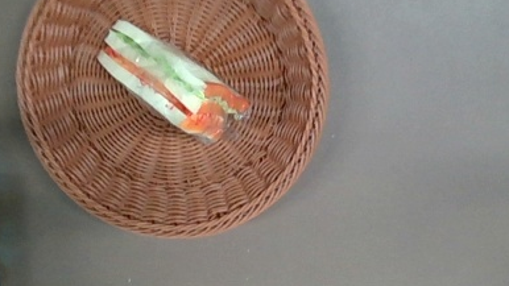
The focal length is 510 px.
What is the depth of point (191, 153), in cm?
53.6
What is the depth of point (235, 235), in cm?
57.1
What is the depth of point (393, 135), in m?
0.54
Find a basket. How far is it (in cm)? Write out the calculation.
Location: (289, 156)
Edges: (16, 82), (327, 82)
Apparent size = 327 - 16 = 311 px
Real size: about 29.3 cm
Depth = focal length * real size / apparent size = 510 * 29.3 / 311 = 48.0 cm
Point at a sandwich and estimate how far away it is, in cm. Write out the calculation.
Location: (172, 78)
Edges: (151, 108), (188, 58)
Apparent size = sqrt((188 - 151)^2 + (108 - 58)^2) = 62 px
Real size: about 5.2 cm
Depth = focal length * real size / apparent size = 510 * 5.2 / 62 = 42.8 cm
